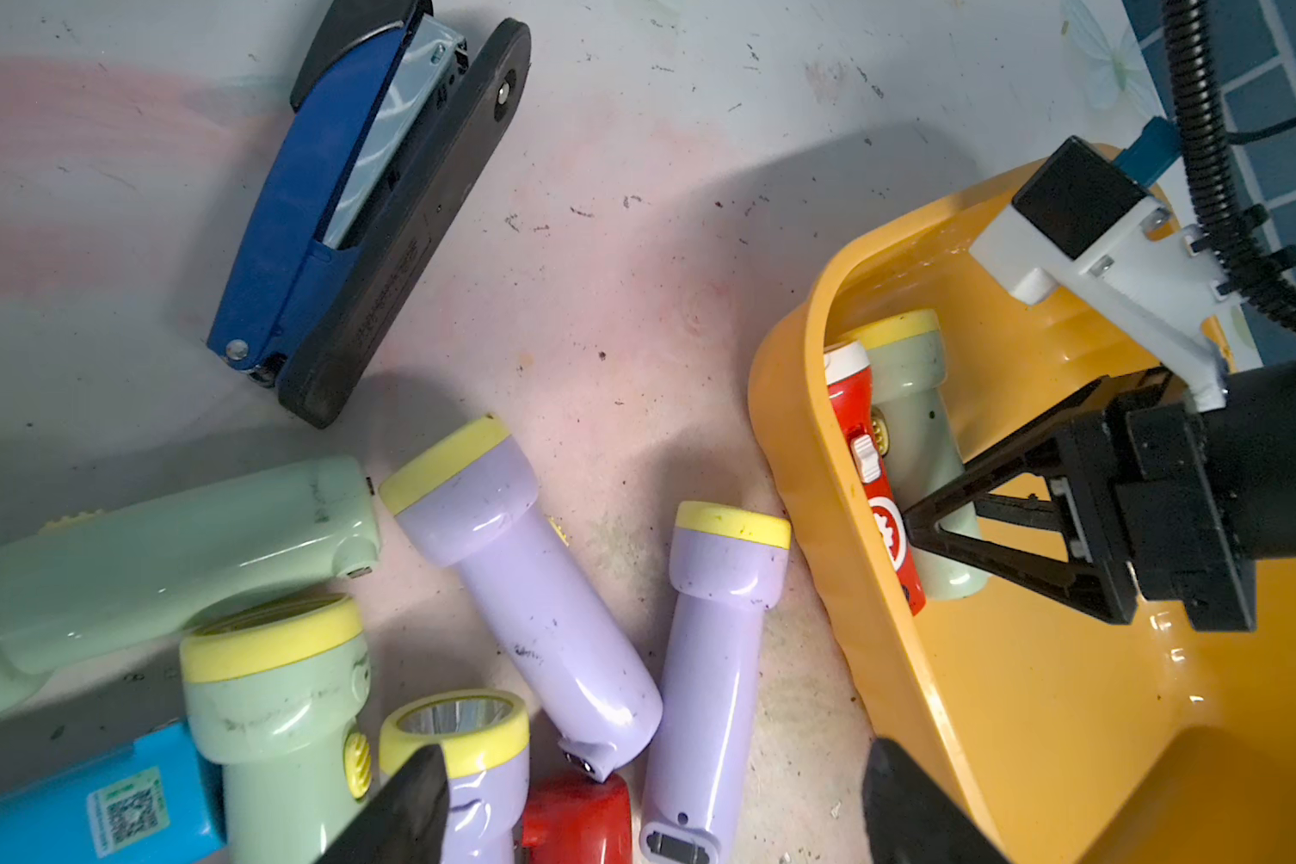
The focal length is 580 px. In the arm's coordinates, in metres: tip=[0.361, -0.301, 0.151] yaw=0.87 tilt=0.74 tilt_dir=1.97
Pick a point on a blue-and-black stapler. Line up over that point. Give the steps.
Blue-and-black stapler: at (367, 198)
Spot straight below the gripper: (535, 640)
Error right in the picture ≈ -0.060 m
Error up in the picture ≈ 0.138 m
Picture right, in the arm's axes = (cos(yaw), sin(yaw)) = (cos(0.87), sin(0.87)) = (0.645, 0.764)
Picture up, in the arm's axes = (-sin(yaw), cos(yaw)) = (-0.764, 0.645)
Move = error right × picture right + error up × picture up = -0.060 × (0.645, 0.764) + 0.138 × (-0.764, 0.645) = (-0.144, 0.043) m
Target = tip + move = (0.361, -0.301) + (-0.144, 0.043) = (0.217, -0.258) m
Distance to move = √((-0.144)² + 0.043²) = 0.150 m
Already lined up (within 0.02 m)? 0.150 ≥ 0.02, so no
